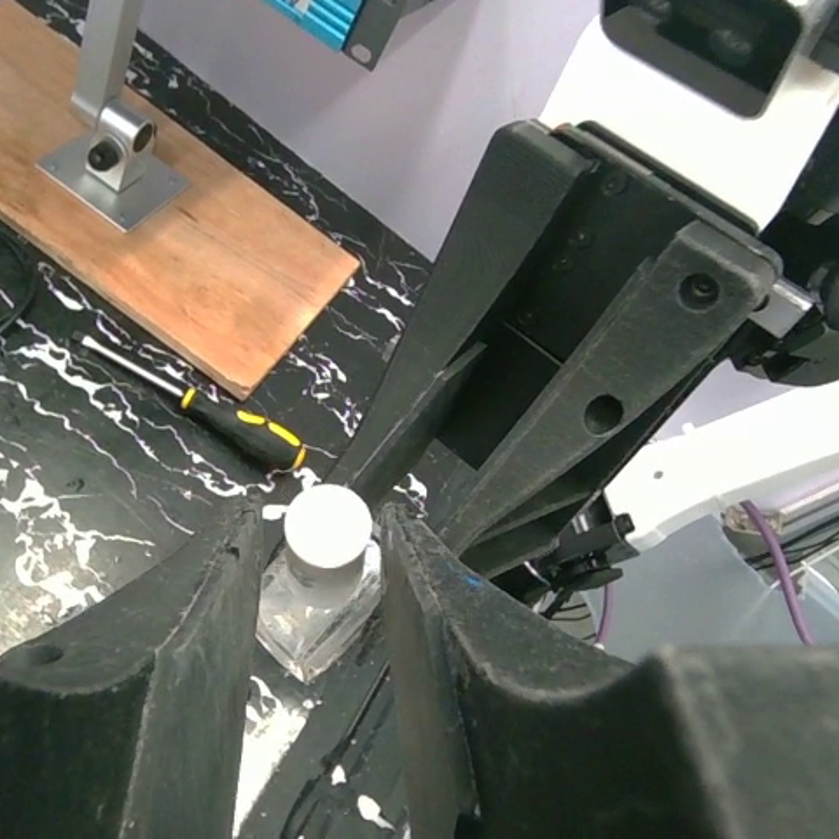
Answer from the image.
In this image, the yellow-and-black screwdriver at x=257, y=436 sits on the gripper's left.
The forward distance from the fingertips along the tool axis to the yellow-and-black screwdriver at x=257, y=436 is 28.7 cm.
